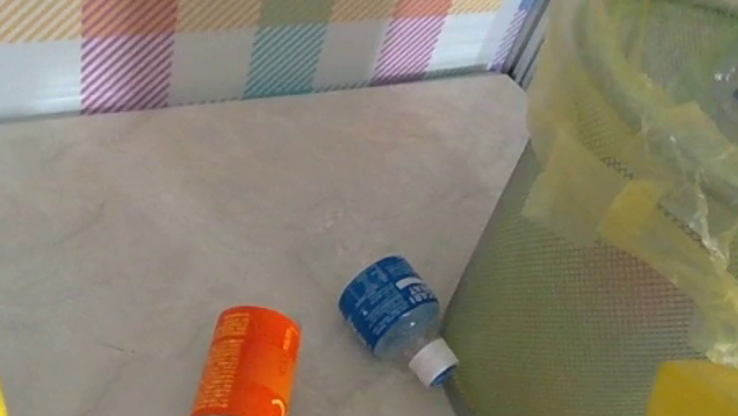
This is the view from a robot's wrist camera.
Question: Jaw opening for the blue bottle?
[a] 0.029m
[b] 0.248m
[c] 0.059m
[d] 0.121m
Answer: c

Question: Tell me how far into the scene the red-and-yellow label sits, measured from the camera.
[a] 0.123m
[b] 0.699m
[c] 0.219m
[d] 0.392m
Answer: d

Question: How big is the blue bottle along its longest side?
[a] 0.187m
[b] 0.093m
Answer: b

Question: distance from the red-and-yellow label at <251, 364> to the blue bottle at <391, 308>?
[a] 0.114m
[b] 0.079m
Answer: a

